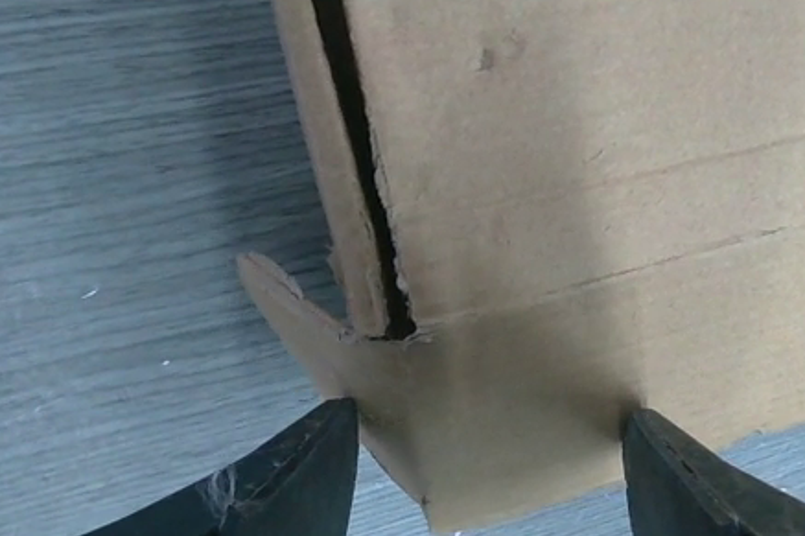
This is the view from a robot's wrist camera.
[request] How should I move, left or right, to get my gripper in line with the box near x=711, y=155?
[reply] The answer is right.
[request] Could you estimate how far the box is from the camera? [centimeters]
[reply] About 12.5 centimeters from the camera.
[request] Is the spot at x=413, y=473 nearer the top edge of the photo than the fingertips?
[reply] No.
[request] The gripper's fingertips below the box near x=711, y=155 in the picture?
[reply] Yes.
